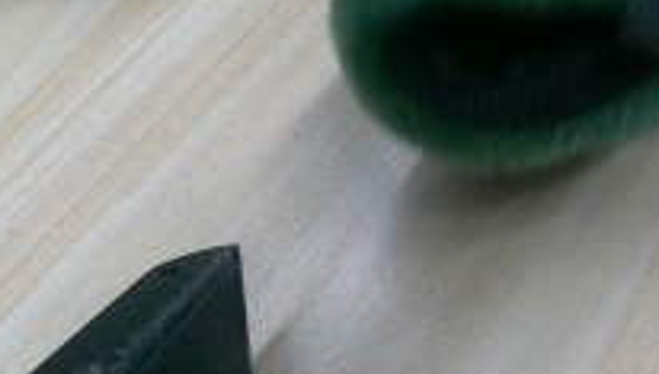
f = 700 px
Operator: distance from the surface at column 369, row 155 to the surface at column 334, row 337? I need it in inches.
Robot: 1.3 inches.
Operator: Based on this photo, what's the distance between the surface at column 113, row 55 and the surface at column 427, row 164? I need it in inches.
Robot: 2.6 inches.
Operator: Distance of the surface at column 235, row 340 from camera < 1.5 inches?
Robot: No.
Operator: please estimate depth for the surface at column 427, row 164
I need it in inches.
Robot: 4.8 inches.
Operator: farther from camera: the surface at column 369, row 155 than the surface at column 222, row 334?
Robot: Yes.
